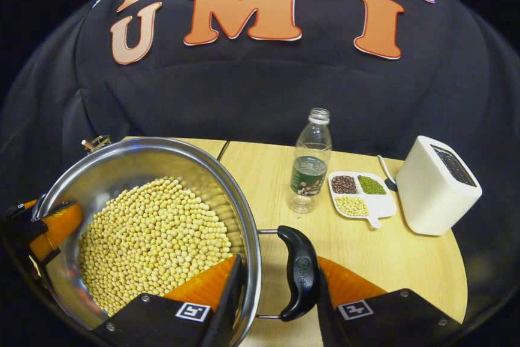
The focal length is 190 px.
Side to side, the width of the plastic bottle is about 4.5 centimetres.
